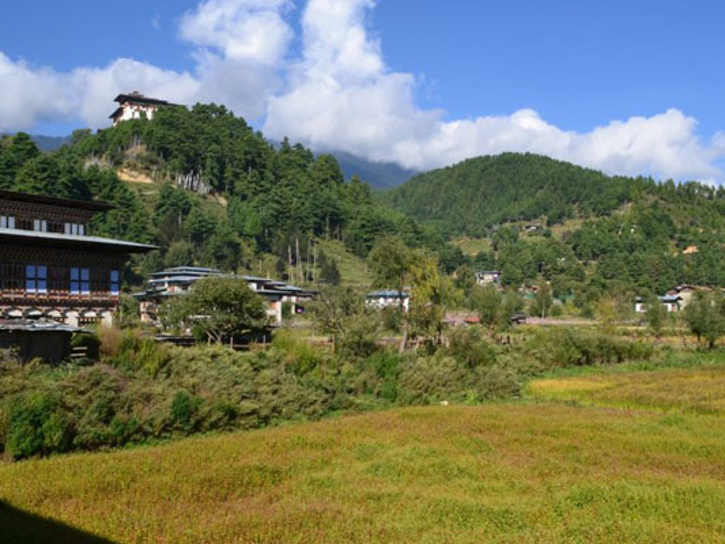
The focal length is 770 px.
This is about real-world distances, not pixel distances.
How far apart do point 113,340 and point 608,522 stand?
27268 millimetres

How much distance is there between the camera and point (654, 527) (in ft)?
53.3

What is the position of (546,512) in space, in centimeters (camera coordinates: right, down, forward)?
(406, 532, 1723)

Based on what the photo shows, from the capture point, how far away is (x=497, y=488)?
19447mm

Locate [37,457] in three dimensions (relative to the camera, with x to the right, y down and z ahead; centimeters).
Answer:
(-993, 567, 2344)

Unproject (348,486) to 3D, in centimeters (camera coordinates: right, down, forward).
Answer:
(-35, 552, 1995)

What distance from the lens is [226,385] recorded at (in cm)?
3161

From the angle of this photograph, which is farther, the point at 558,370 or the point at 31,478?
the point at 558,370

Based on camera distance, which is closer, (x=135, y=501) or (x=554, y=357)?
(x=135, y=501)

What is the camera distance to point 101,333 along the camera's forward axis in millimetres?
37623

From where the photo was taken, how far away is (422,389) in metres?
40.6

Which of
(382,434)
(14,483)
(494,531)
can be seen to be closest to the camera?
(494,531)

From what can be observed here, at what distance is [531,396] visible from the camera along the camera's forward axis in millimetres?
41692

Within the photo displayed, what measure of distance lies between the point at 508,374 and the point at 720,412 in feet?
42.2

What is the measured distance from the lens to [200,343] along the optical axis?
4581 centimetres

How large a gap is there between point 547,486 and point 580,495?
4.24 ft

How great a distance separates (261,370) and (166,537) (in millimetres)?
21708

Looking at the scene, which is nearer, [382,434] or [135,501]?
[135,501]

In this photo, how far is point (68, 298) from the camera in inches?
1723

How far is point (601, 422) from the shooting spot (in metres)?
30.3

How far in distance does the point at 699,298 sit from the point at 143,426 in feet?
214

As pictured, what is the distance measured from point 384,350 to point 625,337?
103 ft

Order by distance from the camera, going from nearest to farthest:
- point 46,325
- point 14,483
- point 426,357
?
point 14,483
point 46,325
point 426,357
